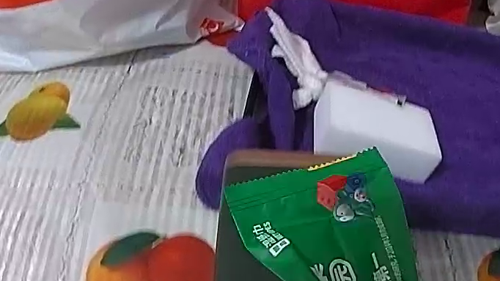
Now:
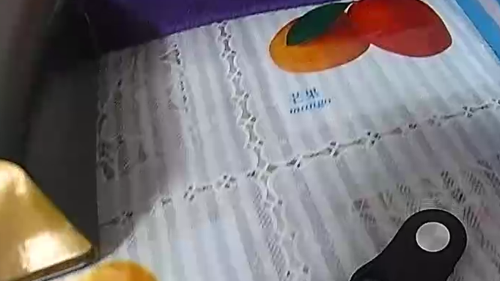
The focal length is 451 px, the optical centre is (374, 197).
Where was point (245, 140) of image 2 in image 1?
out of view
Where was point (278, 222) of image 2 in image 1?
out of view
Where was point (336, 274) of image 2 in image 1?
out of view
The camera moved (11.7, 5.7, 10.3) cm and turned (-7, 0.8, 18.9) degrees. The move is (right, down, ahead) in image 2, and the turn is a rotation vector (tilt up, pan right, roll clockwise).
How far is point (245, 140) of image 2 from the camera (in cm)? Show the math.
In image 1: out of view, so can't triangulate
Depth by eye ≈ 16.2 cm
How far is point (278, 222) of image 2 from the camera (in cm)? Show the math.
In image 1: out of view, so can't triangulate
Depth by eye ≈ 14.4 cm
